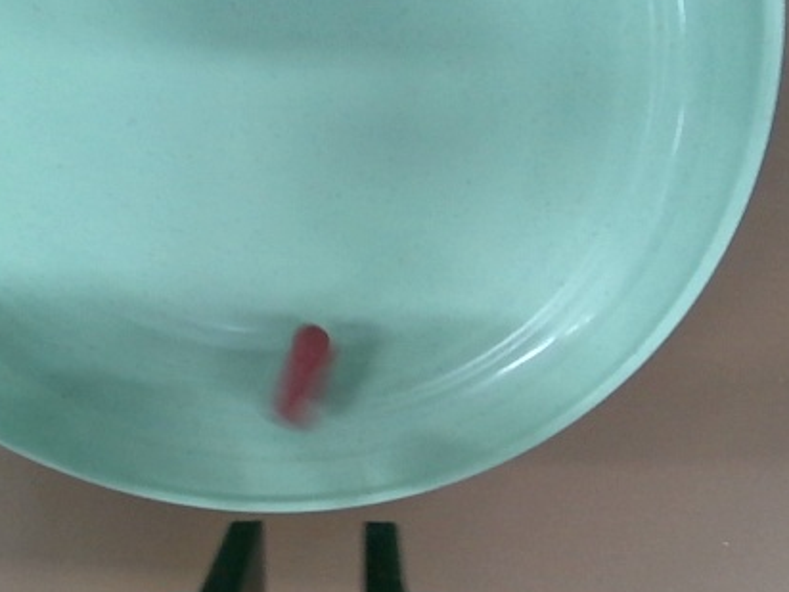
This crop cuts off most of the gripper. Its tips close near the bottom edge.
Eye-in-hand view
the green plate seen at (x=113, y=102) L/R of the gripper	left
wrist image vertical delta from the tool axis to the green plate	up: 4.0 inches
